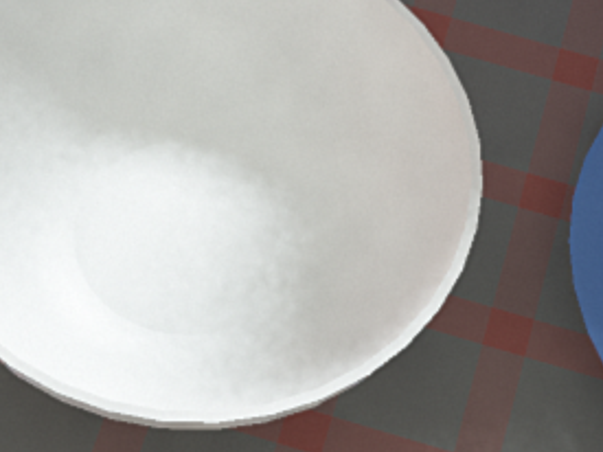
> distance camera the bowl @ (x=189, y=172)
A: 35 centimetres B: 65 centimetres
B
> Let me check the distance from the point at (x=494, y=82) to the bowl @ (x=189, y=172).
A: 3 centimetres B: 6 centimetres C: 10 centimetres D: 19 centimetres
C
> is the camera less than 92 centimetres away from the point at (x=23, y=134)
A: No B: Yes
B
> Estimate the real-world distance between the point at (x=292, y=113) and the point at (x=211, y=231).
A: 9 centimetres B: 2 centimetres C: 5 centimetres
C
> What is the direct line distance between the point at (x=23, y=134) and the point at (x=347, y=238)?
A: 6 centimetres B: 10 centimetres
B
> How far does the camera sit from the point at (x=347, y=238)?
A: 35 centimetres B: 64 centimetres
B
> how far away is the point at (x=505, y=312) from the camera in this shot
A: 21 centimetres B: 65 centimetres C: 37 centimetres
B
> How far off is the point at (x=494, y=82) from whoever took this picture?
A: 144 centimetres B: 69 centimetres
B
